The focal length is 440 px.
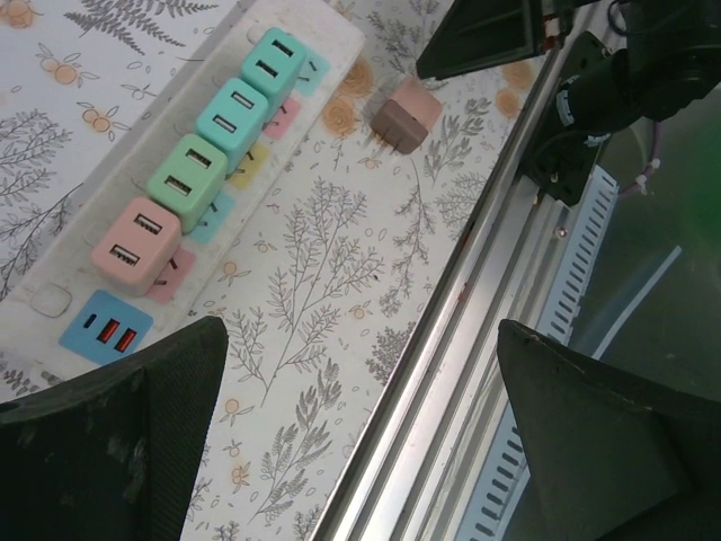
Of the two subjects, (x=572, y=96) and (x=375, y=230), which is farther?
(x=572, y=96)

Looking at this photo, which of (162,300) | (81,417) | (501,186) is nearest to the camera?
(81,417)

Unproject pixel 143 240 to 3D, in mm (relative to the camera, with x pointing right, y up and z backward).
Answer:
(-100, 14, -206)

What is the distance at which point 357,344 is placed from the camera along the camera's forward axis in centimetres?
31.9

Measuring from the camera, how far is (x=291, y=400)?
295mm

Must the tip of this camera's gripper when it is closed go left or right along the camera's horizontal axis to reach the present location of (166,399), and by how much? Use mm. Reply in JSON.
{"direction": "left", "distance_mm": 46}

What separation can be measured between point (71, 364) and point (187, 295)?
6.6 centimetres

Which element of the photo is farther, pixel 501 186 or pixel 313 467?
pixel 501 186

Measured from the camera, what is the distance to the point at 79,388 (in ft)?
0.278

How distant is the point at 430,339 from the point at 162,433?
263 mm

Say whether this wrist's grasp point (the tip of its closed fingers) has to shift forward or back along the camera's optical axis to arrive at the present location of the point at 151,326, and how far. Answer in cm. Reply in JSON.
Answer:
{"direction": "forward", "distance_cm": 9.3}

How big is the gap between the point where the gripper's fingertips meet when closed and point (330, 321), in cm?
16.7

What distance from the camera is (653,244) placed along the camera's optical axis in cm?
46.4

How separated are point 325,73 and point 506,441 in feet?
1.030

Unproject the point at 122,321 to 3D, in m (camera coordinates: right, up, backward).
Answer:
(-0.127, -0.027, -0.238)

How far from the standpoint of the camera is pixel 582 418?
0.091 m

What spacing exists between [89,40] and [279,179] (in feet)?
0.490

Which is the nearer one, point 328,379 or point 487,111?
point 328,379

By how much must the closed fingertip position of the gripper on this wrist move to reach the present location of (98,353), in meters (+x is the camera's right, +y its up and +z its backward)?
(-0.137, -0.024, -0.082)

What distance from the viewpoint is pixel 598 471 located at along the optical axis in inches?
3.35

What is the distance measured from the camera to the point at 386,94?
1.198 ft

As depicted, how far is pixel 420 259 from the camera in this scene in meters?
0.350

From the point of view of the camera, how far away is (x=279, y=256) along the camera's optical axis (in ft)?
1.011

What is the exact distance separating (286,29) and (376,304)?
20.5cm

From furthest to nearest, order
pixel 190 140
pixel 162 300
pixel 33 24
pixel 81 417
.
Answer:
pixel 33 24
pixel 162 300
pixel 190 140
pixel 81 417

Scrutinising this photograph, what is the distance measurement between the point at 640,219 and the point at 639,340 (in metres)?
0.129

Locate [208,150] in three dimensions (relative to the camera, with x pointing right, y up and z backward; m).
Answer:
(-0.075, 0.062, -0.225)
